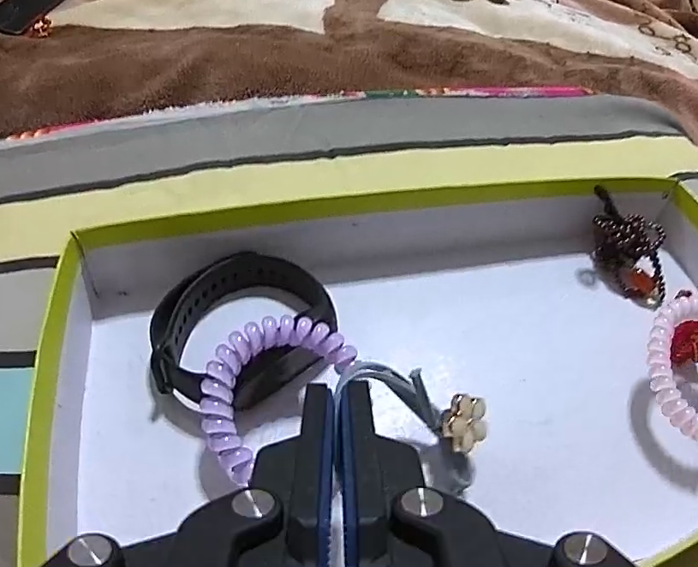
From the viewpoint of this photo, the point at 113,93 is 43.9cm away.
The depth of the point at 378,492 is 8.4cm.
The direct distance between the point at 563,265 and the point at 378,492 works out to 16.9cm.
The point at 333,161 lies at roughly 25.9cm from the camera.
